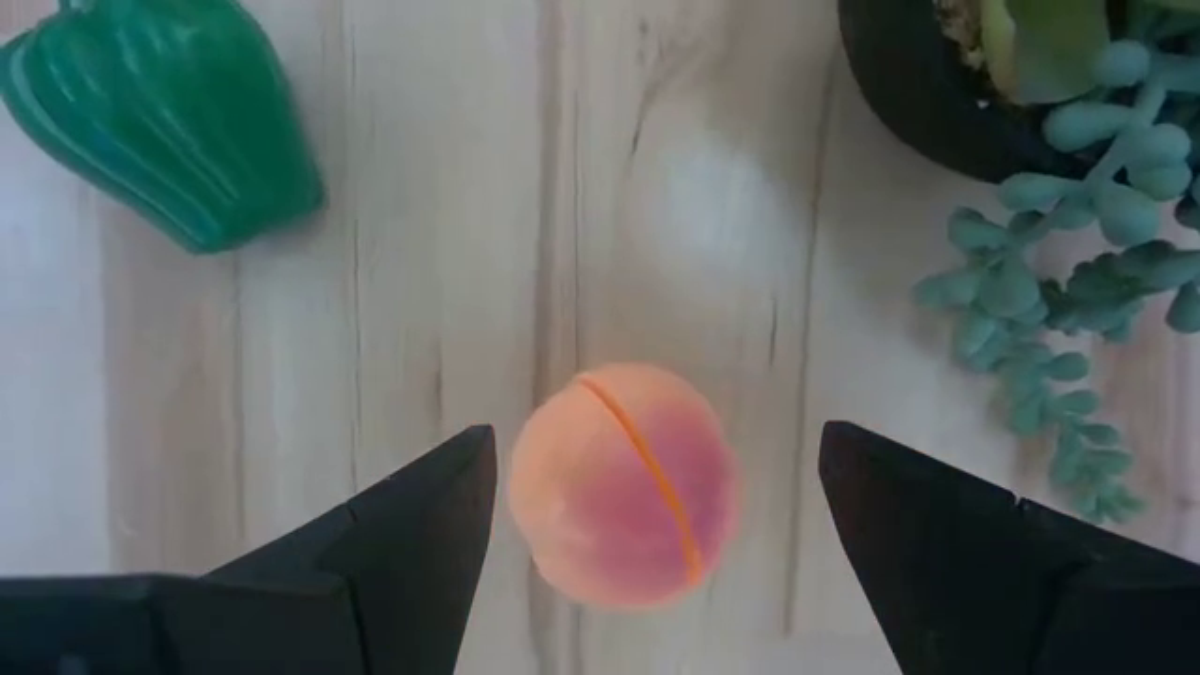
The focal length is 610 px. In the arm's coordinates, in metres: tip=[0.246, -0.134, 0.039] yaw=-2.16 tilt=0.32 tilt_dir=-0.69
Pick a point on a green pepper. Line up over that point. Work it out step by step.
Green pepper: pixel (147, 92)
Going straight down, the gripper lands at: (651, 429)
Gap right in the image ≈ -0.097 m
Gap up in the image ≈ 0.066 m
Image right, in the arm's axes = (cos(yaw), sin(yaw)) = (cos(-2.16), sin(-2.16)) = (-0.556, -0.831)
Image up, in the arm's axes = (-sin(yaw), cos(yaw)) = (0.831, -0.556)
Move = gap right · image right + gap up · image up = -0.097 · (-0.556, -0.831) + 0.066 · (0.831, -0.556) = (0.109, 0.044) m
New position = tip + move = (0.246, -0.134) + (0.109, 0.044) = (0.355, -0.090) m
Distance to move = √(0.109² + 0.044²) = 0.118 m
Lined up already (within 0.02 m)? 0.118 ≥ 0.02, so no
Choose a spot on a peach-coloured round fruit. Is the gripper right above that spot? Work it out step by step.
Peach-coloured round fruit: pixel (623, 480)
Going straight down, the gripper lands at: (651, 429)
Gap right in the image ≈ -0.006 m
Gap up in the image ≈ -0.010 m
Image right, in the arm's axes = (cos(yaw), sin(yaw)) = (cos(-2.16), sin(-2.16)) = (-0.556, -0.831)
Image up, in the arm's axes = (-sin(yaw), cos(yaw)) = (0.831, -0.556)
Move = gap right · image right + gap up · image up = -0.006 · (-0.556, -0.831) + (-0.010) · (0.831, -0.556) = (-0.005, 0.011) m
New position = tip + move = (0.246, -0.134) + (-0.005, 0.011) = (0.241, -0.123) m
Distance to move = √((-0.005)² + 0.011²) = 0.012 m
Lined up (within 0.02 m)? 0.012 < 0.02, so yes
